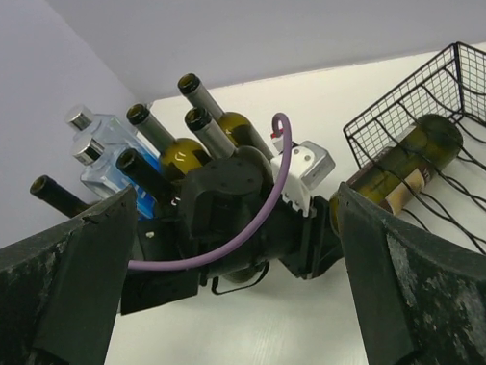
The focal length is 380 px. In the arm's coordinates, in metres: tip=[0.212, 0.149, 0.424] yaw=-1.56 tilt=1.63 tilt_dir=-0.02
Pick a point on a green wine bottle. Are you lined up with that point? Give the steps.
Green wine bottle: at (427, 146)
Spot straight below the gripper: below the image
Error right in the image: about 0.112 m
Error up in the image: about 0.258 m
Image right, in the arm's axes = (cos(yaw), sin(yaw)) = (cos(-1.56), sin(-1.56)) = (0.011, -1.000)
Image up, in the arm's axes = (-sin(yaw), cos(yaw)) = (1.000, 0.011)
Move = error right * image right + error up * image up = 0.112 * (0.011, -1.000) + 0.258 * (1.000, 0.011) = (0.259, -0.109) m
Goal = tip + move = (0.212, 0.149) + (0.259, -0.109) = (0.471, 0.040) m
Length of the move = sqrt(0.259^2 + (-0.109)^2) = 0.281 m
Lined up (within 0.02 m)? 0.281 >= 0.02, so no
